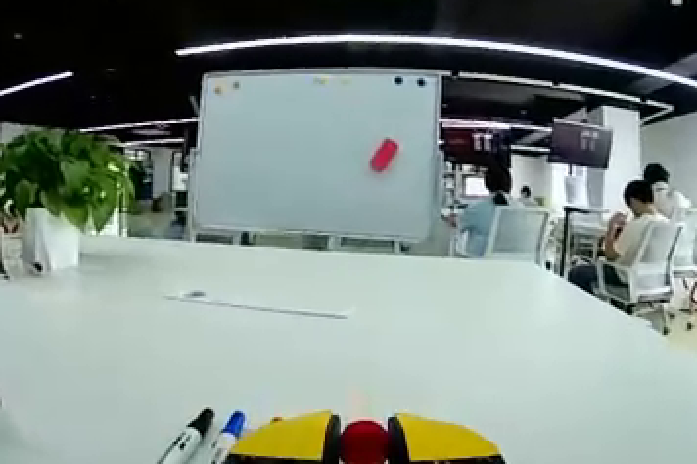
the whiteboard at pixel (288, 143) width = 1.9 ft
